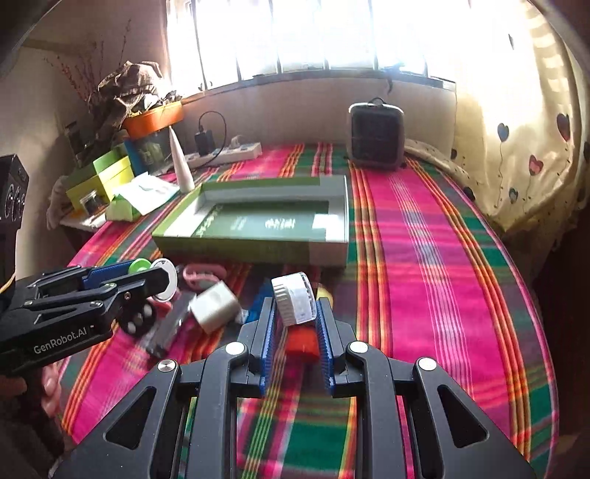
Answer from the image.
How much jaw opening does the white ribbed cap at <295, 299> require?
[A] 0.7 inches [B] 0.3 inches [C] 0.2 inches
A
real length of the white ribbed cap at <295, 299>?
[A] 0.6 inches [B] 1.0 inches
B
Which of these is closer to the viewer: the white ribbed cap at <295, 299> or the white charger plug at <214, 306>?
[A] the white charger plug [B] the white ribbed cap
B
